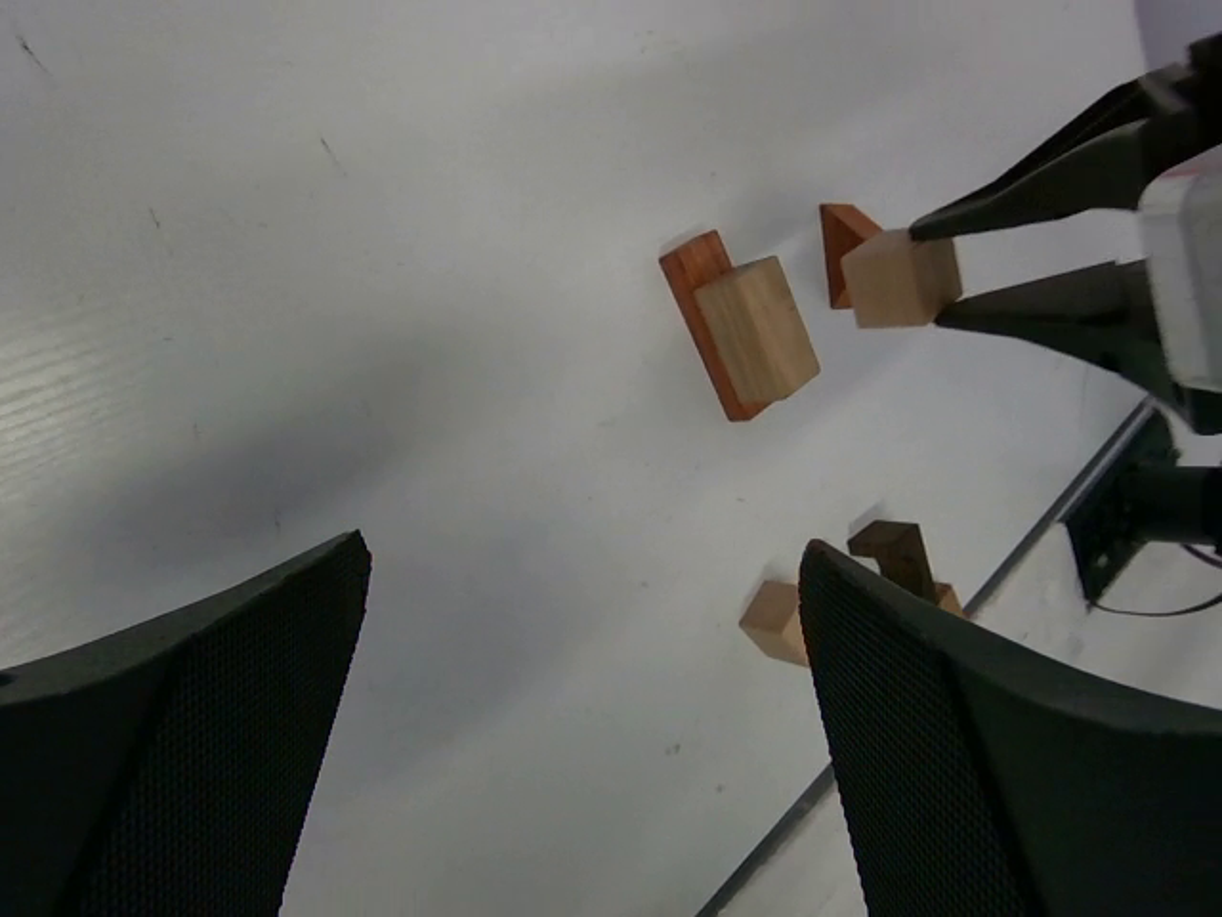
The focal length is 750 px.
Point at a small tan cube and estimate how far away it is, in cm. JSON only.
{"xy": [770, 621], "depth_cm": 37.0}
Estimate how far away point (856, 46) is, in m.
0.435
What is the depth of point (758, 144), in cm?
39.1
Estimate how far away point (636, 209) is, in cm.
34.7
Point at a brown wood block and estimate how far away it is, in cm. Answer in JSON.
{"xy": [749, 306], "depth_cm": 32.6}
